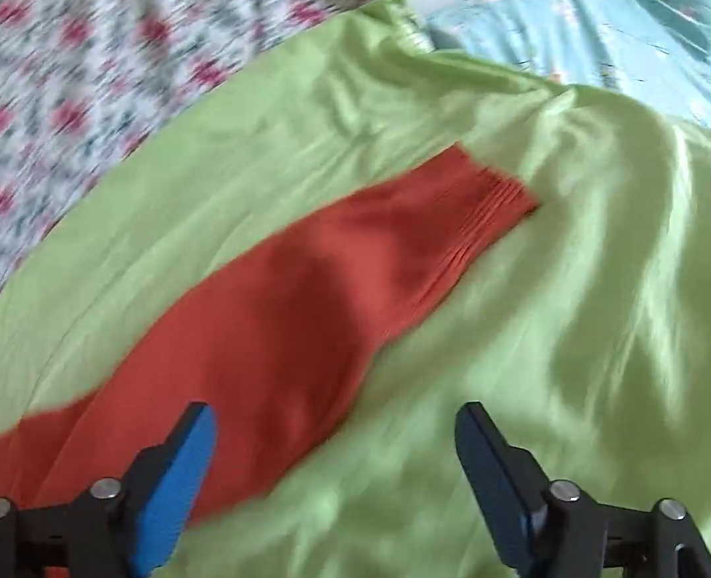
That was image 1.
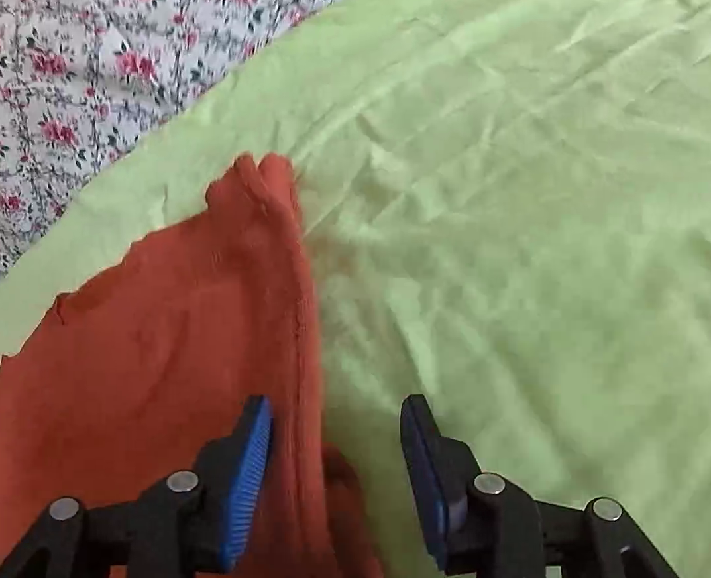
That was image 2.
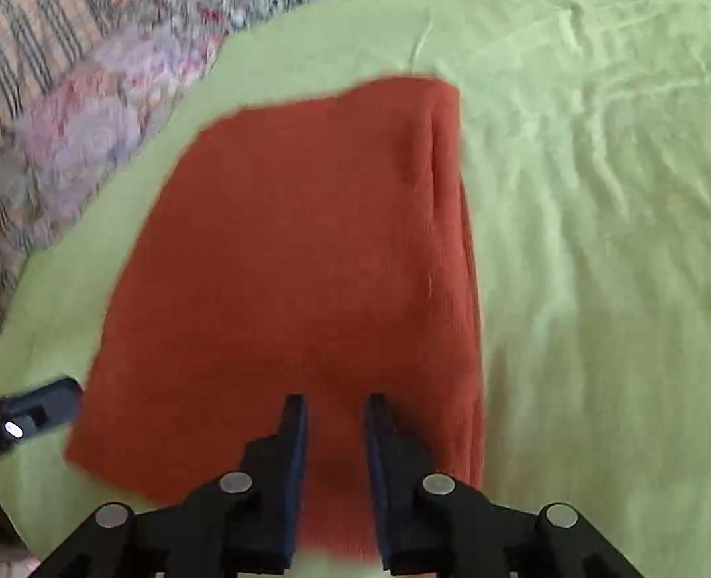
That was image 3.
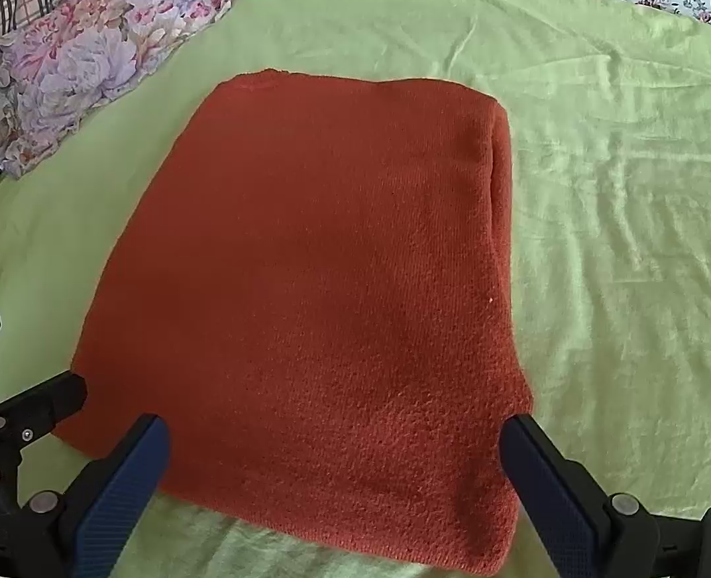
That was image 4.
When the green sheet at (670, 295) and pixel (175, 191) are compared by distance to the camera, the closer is the green sheet at (670, 295).
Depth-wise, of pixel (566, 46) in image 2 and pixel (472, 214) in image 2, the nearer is pixel (472, 214) in image 2.
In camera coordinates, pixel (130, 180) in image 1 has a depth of 13.2 inches.
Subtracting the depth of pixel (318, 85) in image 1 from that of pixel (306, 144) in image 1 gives -1.7 inches.
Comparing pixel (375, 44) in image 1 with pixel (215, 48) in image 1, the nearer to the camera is pixel (375, 44) in image 1.
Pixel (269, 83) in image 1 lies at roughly 13.3 inches from the camera.
